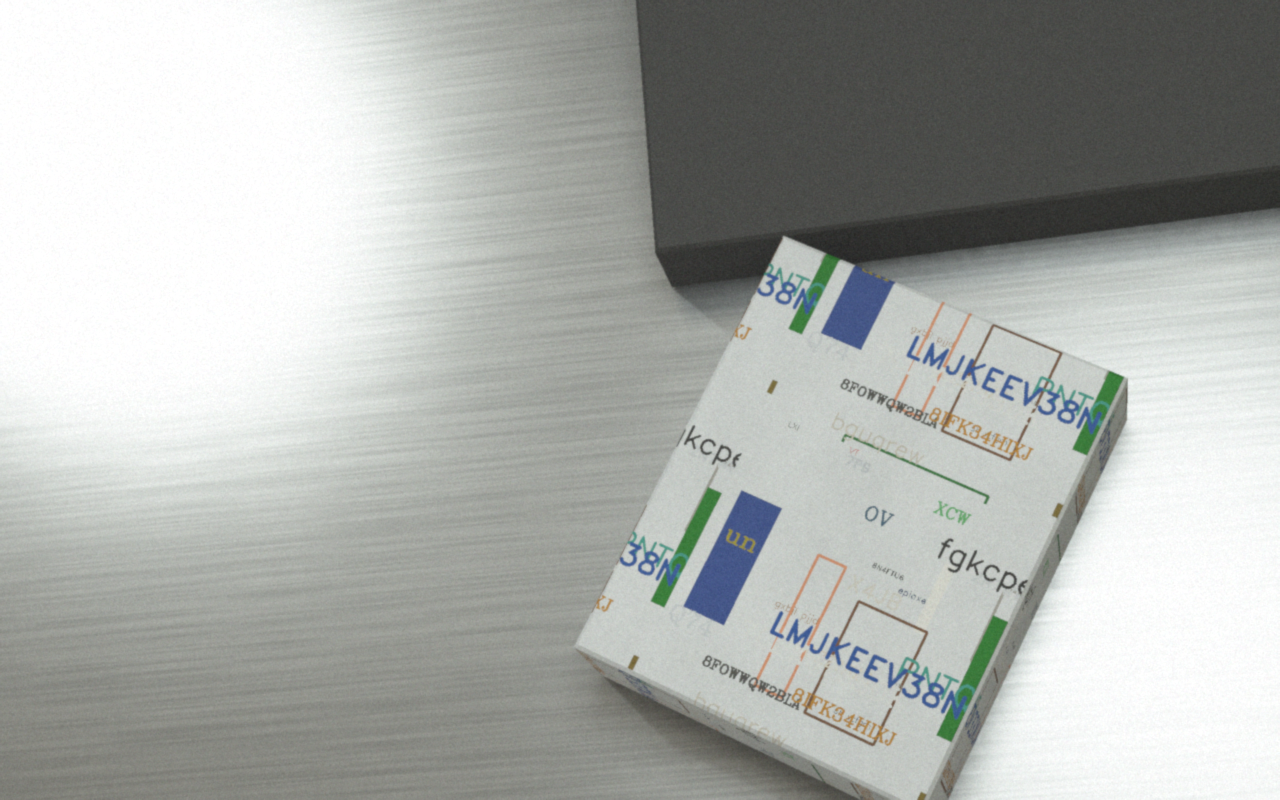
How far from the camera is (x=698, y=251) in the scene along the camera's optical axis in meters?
0.527

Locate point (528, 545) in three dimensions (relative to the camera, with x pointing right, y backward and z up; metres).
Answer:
(-0.024, -0.535, -0.031)

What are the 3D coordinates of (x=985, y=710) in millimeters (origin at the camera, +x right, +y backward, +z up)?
(69, -499, -62)

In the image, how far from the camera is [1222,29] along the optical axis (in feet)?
1.698

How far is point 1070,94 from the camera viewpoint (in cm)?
51.9

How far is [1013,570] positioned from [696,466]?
6.7cm

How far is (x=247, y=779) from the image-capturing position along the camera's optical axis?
53.1 centimetres

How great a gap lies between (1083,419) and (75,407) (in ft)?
0.750

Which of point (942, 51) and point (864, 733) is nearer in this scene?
point (864, 733)

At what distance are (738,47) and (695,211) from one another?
0.039 m

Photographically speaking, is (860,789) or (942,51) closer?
(860,789)

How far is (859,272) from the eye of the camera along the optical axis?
508 mm

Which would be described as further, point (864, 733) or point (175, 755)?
point (175, 755)

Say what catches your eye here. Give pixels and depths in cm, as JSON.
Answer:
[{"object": "box", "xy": [857, 528], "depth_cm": 49.2}]

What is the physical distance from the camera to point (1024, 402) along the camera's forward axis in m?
0.494

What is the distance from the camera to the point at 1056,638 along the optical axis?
1.668 feet

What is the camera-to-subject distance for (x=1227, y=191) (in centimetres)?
51.6

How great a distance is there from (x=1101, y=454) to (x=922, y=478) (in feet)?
0.128
